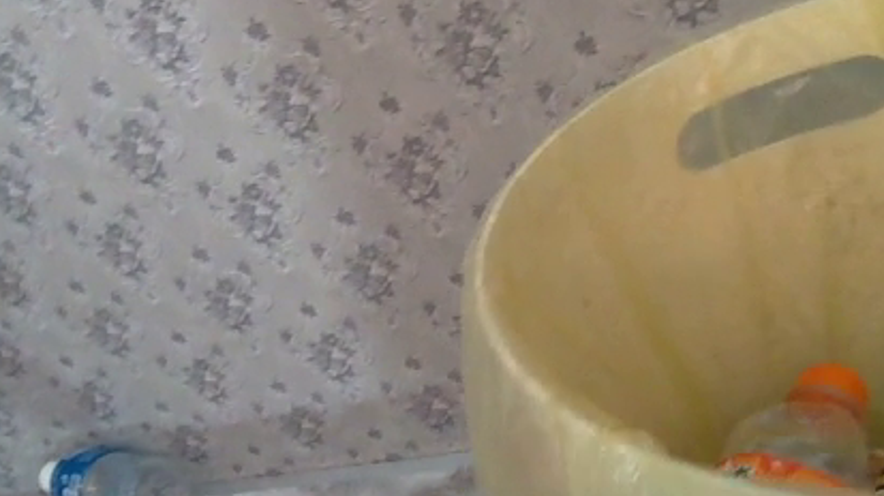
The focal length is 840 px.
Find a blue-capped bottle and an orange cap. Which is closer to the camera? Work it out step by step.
Blue-capped bottle: pixel (110, 488), depth ≈ 71.8 cm
Orange cap: pixel (829, 383), depth ≈ 37.0 cm
Compare the depths: 37.0 < 71.8
Answer: orange cap
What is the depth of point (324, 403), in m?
0.67
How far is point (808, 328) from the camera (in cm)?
40.2
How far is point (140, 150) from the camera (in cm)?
55.0
